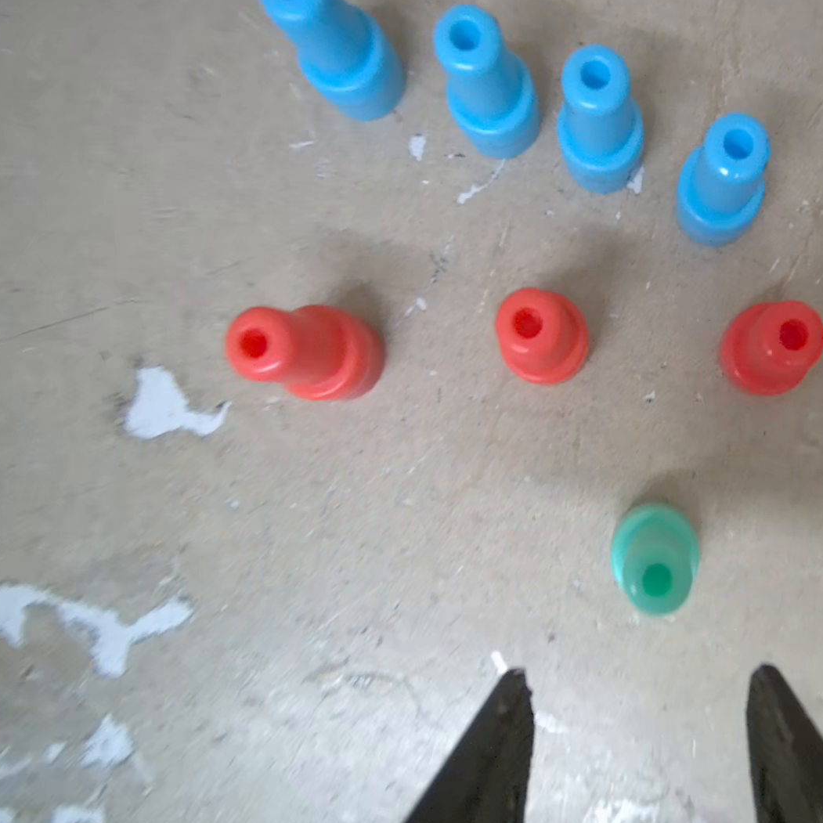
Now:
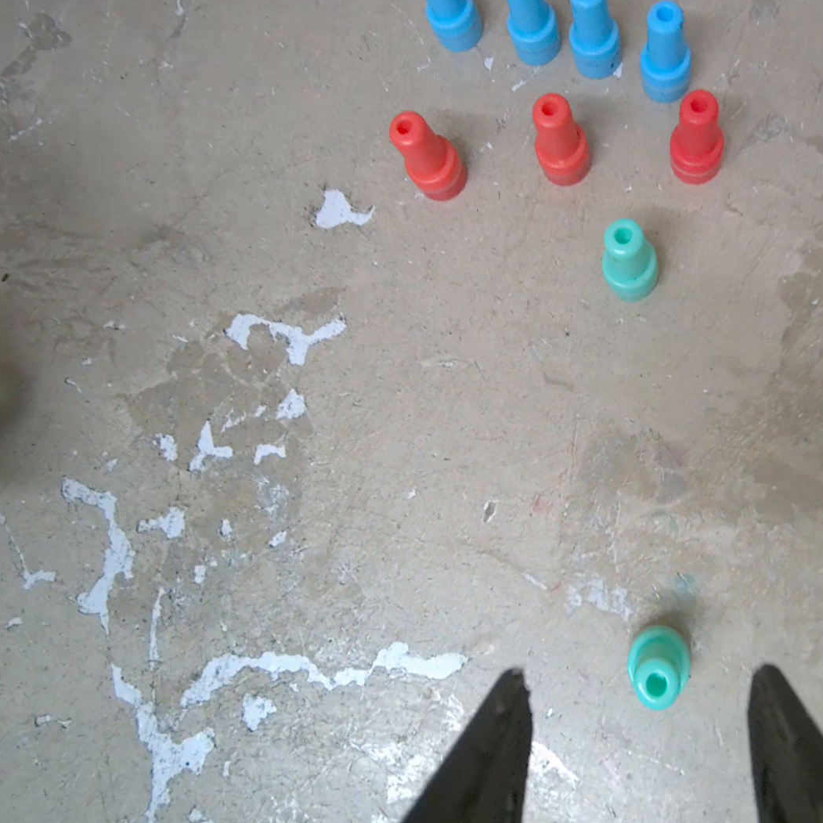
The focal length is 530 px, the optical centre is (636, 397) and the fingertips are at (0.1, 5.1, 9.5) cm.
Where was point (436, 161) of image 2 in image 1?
[327, 366]
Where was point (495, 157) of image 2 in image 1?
[431, 324]
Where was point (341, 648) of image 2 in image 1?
out of view
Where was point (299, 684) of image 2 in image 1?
out of view
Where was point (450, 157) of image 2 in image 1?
[352, 348]
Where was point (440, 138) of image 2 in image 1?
[331, 318]
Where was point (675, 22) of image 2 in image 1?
[753, 161]
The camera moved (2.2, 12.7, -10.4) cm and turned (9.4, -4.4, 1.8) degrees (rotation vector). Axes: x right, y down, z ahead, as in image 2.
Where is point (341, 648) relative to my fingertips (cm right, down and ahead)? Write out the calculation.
In image 1: out of view, so can't triangulate
Depth by eye: about 23.7 cm
Right of the camera: about -13.3 cm
Down from the camera: about 10.5 cm
From the fingertips = (right, down, depth) - fingertips = (-13.3, 10.5, 23.7) - (0.1, 5.1, 9.5) = (-13.4, 5.4, 14.2) cm
Between the fingers? no
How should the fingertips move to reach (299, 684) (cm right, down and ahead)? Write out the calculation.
In image 1: out of view, so can't triangulate
Depth by eye: about 23.5 cm
Right of the camera: about -15.0 cm
Down from the camera: about 11.9 cm
From the fingertips = (right, down, depth) - fingertips = (-15.0, 11.9, 23.5) - (0.1, 5.1, 9.5) = (-15.1, 6.8, 14.0) cm
Between the fingers? no
